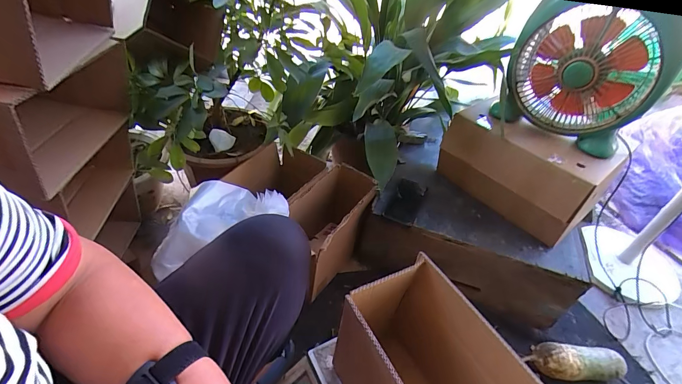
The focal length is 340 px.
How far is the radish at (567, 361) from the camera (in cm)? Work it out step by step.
Edges: (521, 358), (627, 370)
Real size ≈ 25.1 cm
Size in the image = √((627 - 521)² + (370 - 358)²) = 107 px
Depth = focal length · real size / size in the image = 340 · 25.1 / 107 = 79.8 cm
